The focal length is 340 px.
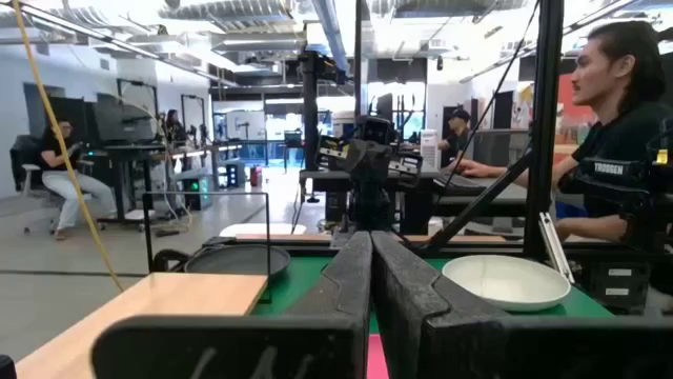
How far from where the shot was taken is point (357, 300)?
2.52 inches

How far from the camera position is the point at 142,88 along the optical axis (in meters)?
4.694

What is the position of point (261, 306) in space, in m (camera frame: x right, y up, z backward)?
(-0.124, -0.181, -0.541)

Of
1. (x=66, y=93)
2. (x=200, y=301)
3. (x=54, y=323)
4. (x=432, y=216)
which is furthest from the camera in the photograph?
(x=66, y=93)

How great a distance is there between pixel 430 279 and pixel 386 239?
28mm

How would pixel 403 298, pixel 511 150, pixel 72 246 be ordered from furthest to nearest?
pixel 72 246, pixel 511 150, pixel 403 298

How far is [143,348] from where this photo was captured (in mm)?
35

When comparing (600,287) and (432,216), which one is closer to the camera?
(600,287)

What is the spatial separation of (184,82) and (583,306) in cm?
545.8

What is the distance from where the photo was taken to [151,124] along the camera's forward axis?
3928 millimetres

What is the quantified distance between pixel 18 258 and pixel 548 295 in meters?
3.994

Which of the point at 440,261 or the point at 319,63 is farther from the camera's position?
the point at 319,63

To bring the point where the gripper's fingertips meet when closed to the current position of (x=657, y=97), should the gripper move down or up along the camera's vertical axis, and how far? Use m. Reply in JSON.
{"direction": "up", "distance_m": 0.252}

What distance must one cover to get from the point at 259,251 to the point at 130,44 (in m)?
5.091

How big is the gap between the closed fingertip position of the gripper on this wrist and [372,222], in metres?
0.651

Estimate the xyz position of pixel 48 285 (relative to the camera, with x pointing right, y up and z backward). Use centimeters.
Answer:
(-210.3, -67.0, -244.1)

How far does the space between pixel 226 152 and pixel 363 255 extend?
16.443ft

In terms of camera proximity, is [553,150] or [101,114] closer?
[553,150]

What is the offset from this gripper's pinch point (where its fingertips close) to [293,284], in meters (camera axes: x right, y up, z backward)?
(-0.092, -0.147, -0.508)

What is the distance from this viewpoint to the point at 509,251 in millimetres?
742

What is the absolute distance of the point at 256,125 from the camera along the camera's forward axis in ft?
15.848

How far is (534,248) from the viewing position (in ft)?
2.388

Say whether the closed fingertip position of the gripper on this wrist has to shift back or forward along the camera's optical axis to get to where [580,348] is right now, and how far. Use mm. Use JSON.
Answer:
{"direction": "back", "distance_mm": 75}

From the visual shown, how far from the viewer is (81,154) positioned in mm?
3505

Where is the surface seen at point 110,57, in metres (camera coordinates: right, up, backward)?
(-3.268, 1.942, -4.827)

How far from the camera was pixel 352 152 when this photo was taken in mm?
575

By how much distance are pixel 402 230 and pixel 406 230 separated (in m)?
0.013
